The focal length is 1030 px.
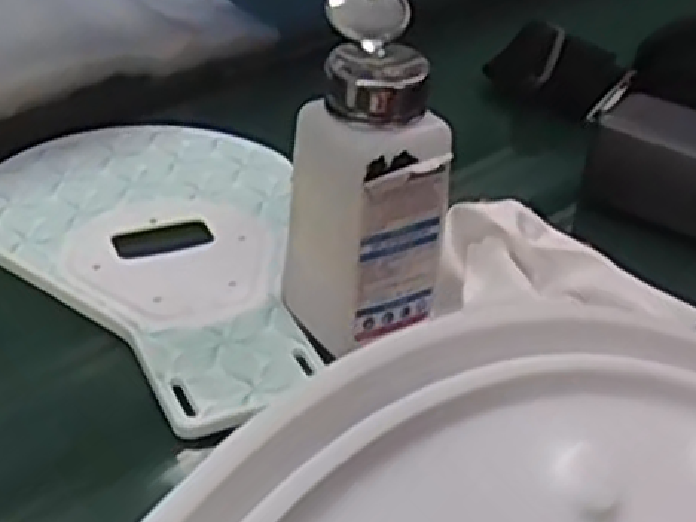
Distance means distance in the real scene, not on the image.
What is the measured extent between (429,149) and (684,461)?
29.7 cm

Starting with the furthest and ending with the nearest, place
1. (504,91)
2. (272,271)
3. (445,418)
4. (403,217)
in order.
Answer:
(504,91) > (272,271) > (403,217) > (445,418)

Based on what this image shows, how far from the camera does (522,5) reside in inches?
71.71

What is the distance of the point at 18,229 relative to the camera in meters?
0.51

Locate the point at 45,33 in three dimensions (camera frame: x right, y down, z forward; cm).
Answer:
(-19.0, -14.2, 65.2)

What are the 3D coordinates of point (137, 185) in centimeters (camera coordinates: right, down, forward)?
(-11.4, -4.1, 55.9)

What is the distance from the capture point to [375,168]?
1.313 feet

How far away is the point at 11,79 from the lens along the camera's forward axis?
610 mm

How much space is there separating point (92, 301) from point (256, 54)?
290 millimetres

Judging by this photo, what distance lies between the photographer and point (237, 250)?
0.51 meters

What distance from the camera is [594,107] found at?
0.68m

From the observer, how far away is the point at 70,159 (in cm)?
57.7

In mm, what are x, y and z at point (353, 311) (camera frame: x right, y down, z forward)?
(2, 21, 431)

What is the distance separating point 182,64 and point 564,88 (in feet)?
0.83

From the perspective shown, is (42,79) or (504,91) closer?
(42,79)

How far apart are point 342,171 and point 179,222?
150mm

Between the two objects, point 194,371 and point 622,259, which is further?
point 622,259

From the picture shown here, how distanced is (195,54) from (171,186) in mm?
164

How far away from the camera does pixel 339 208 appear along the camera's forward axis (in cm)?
41.5

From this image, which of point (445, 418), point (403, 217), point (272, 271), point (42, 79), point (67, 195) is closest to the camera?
point (445, 418)

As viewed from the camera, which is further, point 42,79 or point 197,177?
point 42,79

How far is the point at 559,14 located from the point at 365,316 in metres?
1.42

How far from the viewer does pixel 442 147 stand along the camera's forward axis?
0.41m
